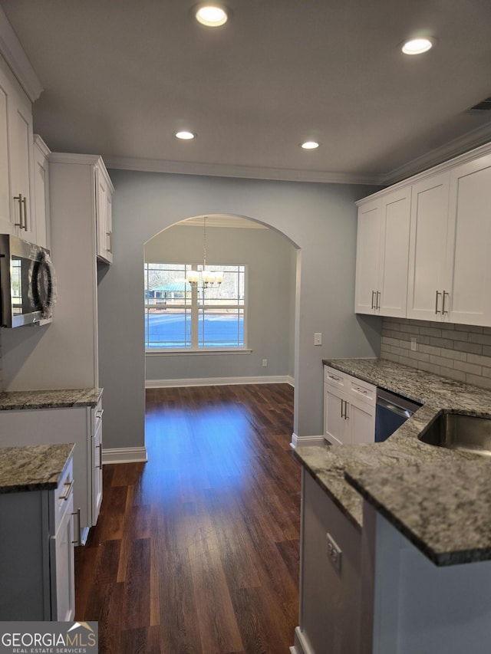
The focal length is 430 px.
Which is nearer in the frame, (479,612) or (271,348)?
(479,612)

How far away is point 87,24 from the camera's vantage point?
1887 mm

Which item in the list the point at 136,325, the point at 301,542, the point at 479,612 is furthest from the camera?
the point at 136,325

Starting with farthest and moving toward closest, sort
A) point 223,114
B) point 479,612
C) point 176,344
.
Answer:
point 176,344
point 223,114
point 479,612

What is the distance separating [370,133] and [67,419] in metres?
2.84

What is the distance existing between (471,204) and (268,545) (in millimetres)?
2550

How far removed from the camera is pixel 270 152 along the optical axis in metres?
3.53

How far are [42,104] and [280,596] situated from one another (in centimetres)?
317

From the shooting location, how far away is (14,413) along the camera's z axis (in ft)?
8.42

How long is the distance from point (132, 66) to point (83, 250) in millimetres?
1228

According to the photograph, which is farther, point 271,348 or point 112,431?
point 271,348

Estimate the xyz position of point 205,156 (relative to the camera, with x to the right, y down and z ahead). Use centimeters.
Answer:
(-33, -145, 362)

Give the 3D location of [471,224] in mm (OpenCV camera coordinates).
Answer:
(1485, -675, 2812)

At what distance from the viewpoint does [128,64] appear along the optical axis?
7.17ft

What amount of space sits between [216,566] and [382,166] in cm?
352

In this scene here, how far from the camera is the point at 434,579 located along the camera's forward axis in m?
1.09

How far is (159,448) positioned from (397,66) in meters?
3.74

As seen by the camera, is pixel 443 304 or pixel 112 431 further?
pixel 112 431

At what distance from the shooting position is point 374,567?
1.04 m

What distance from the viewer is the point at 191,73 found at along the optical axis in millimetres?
2275

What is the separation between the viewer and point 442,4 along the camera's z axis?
171cm

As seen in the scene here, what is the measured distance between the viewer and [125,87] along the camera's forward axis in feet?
7.97

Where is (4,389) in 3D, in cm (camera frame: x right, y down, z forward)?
(-162, 42, 288)
